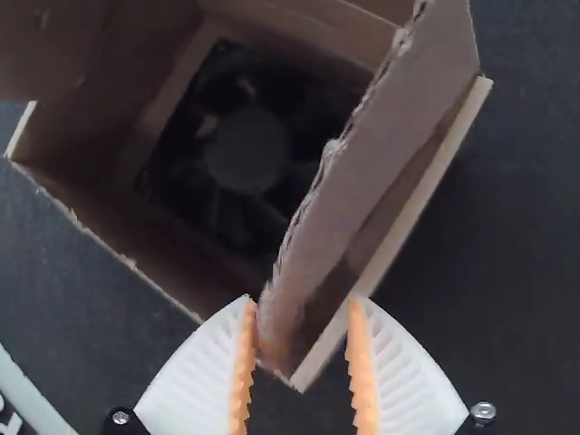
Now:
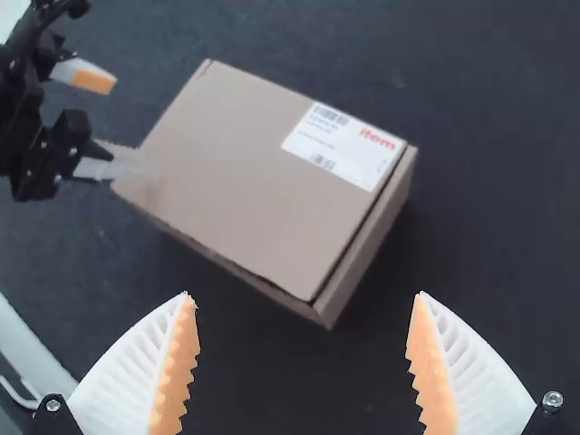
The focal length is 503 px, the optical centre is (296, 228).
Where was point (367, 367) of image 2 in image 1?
hidden
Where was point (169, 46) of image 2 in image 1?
out of view
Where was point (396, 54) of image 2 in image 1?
out of view
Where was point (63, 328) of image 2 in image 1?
[5, 313]
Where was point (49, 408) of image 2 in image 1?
on the gripper
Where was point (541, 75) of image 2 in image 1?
out of view
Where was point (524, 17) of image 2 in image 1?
out of view
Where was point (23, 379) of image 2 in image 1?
out of view
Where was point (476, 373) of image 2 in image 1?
on the gripper
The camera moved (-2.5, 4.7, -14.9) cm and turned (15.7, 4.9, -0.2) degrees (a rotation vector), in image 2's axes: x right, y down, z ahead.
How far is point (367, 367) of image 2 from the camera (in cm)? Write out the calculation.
In image 1: hidden, so can't triangulate
Depth by eye ≈ 36.0 cm
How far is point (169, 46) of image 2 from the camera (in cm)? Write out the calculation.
In image 1: out of view, so can't triangulate
Depth by eye ≈ 49.2 cm
